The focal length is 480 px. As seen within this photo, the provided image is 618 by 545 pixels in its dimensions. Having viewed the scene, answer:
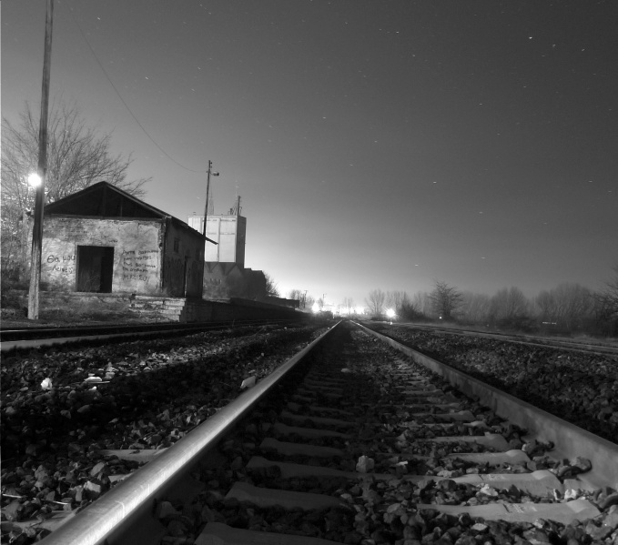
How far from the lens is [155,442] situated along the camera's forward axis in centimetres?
325

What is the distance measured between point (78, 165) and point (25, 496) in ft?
115

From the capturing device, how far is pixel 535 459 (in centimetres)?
296

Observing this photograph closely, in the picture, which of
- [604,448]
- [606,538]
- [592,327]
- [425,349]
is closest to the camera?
[606,538]

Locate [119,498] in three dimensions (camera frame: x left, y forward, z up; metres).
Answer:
(0.65, 1.66, -0.78)

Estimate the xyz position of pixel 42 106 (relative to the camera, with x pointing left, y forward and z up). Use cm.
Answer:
(878, 1591, 545)

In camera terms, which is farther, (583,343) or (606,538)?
(583,343)

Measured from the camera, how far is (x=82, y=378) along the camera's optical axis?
5727 mm

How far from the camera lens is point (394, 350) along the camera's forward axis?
12406 mm

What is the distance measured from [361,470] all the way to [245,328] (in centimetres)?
1742

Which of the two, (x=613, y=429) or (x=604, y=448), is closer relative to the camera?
(x=604, y=448)

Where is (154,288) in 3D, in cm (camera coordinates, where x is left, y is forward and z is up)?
(779, 2433, -82)

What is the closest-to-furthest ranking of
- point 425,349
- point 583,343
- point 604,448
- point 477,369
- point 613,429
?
1. point 604,448
2. point 613,429
3. point 477,369
4. point 425,349
5. point 583,343

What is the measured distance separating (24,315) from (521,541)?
19224mm

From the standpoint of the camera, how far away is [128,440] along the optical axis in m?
3.37

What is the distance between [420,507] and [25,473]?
2.09m

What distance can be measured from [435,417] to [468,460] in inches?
53.2

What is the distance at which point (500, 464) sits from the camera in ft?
9.70

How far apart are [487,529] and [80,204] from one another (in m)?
26.8

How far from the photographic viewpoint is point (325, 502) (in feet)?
7.38

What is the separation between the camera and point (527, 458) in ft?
9.94

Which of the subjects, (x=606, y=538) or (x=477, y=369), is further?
(x=477, y=369)

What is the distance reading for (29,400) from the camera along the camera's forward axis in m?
4.38
